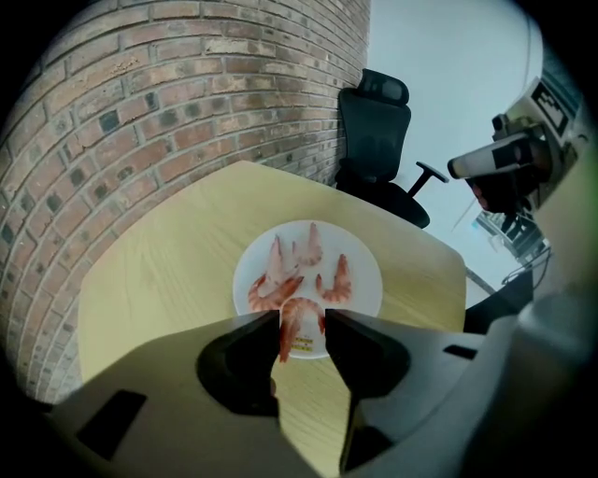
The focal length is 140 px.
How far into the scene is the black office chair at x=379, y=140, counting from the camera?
706 mm.
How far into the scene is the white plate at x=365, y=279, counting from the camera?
139 mm.
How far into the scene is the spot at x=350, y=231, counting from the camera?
194 mm.
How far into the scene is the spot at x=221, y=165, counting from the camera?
372 mm.
